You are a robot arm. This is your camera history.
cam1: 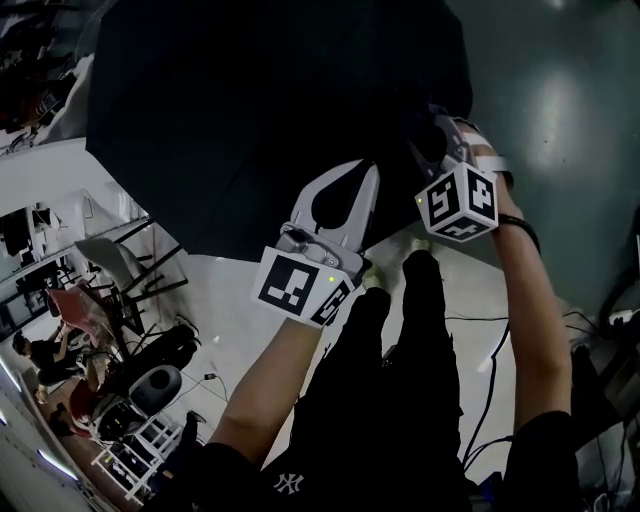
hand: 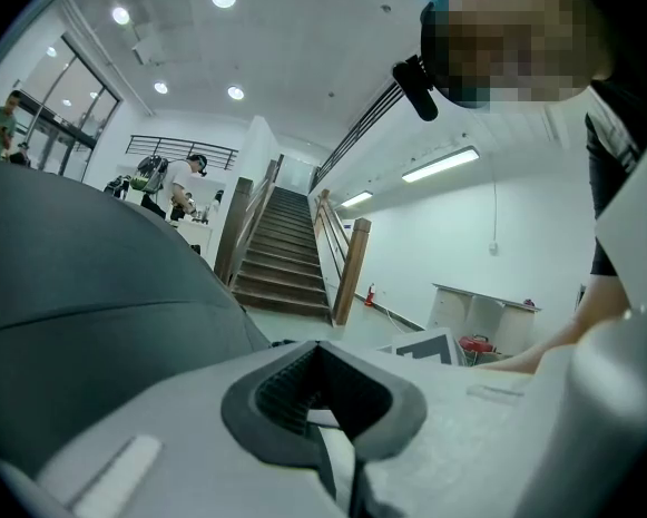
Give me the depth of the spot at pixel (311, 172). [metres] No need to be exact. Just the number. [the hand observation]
6.4
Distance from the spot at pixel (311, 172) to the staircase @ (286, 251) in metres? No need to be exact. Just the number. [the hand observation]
5.1
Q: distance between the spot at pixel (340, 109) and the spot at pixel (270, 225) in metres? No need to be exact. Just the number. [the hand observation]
4.7
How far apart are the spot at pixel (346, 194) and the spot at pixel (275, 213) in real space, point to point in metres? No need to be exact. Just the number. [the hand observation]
2.0
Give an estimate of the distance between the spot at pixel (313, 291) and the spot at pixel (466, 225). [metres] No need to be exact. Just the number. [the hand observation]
2.2
